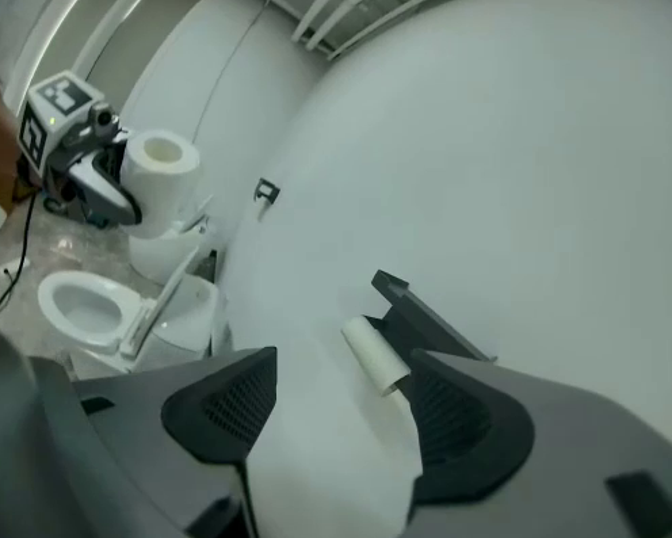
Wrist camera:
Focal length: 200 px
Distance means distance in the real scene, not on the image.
Q: Straight-line distance, the spot at pixel (354, 361) to the spot at pixel (516, 336)? Reply in plain English.
A: It's about 0.265 m.
Q: Give me the depth of the spot at pixel (201, 244). Reply in plain English.
A: It's roughly 1.312 m from the lens.
Q: When you look at this photo, can you tell me which of the two, the spot at pixel (458, 315) or the spot at pixel (159, 245), is positioned farther away from the camera that took it? Reply in plain English.
A: The spot at pixel (159, 245) is the more distant one.
Q: Is the spot at pixel (442, 301) more distant from the camera than 0.2 m?
A: Yes
Q: Of the spot at pixel (516, 336) and the spot at pixel (214, 123), which sits deeper in the scene? Reply in plain English.
A: It would be the spot at pixel (214, 123).
